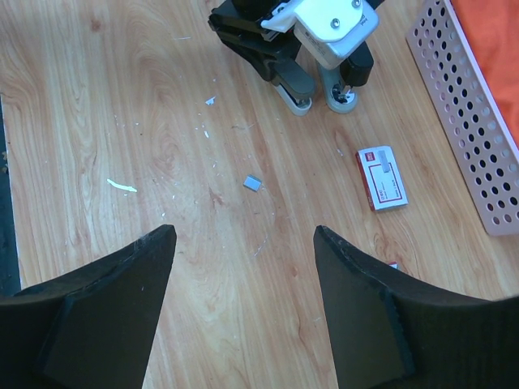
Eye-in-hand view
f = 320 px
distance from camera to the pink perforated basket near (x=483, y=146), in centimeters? Estimated at 31.7 cm.
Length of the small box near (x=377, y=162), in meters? 0.069 m end to end.
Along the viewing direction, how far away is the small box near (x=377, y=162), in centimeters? Around 34.6 cm.
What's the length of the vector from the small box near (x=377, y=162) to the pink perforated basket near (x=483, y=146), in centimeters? The distance is about 10.3 cm.
